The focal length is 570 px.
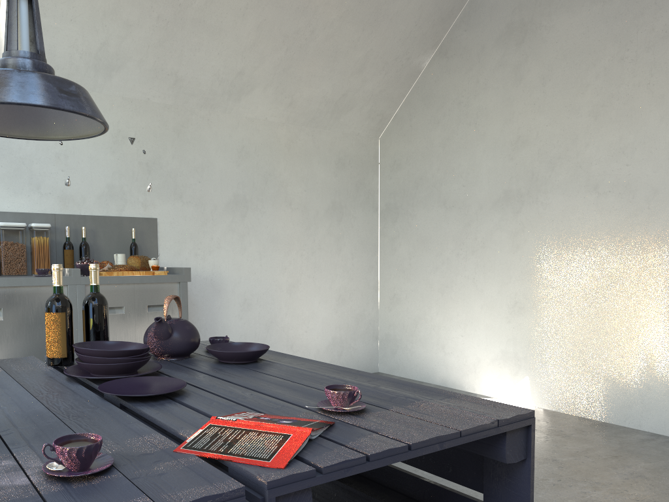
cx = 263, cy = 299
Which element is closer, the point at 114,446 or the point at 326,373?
the point at 114,446

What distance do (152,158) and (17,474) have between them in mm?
3724

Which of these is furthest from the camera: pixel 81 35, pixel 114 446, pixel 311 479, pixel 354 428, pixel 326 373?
pixel 81 35

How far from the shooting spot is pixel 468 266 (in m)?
4.92

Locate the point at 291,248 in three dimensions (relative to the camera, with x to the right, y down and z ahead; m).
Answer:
(0.25, -0.47, 5.17)

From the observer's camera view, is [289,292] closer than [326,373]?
No

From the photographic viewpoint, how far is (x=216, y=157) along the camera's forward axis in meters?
4.70

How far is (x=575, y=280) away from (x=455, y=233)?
112cm

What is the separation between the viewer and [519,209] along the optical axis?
4.51 meters

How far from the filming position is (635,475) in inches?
120

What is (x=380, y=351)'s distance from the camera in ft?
19.2

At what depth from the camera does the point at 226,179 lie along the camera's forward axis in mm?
4765

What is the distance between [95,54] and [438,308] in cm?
349

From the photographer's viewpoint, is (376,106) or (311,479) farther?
(376,106)

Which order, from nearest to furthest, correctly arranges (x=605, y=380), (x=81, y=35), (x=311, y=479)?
(x=311, y=479) < (x=81, y=35) < (x=605, y=380)

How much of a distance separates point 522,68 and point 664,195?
146 centimetres

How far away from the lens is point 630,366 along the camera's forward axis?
389cm

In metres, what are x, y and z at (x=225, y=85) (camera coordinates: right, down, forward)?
(-0.28, -1.69, 4.51)

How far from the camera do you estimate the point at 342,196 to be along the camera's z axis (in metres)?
5.48

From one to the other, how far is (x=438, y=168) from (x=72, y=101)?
429 centimetres

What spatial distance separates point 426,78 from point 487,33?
0.66 m

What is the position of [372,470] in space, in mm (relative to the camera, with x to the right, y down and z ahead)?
(340, 543, 1813)

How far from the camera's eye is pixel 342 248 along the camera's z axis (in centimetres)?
552
